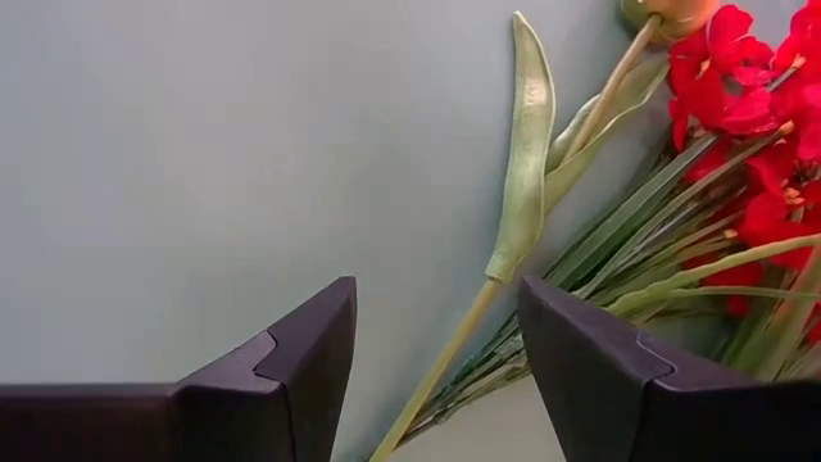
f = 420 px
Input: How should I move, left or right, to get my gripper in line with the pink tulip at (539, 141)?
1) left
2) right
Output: 2)
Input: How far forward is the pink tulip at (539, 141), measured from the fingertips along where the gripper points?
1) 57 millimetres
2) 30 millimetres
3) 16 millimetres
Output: 1)
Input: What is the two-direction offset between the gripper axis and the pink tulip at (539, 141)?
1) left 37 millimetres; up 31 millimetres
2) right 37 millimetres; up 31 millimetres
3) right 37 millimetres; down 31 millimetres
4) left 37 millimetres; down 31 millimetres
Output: 2)
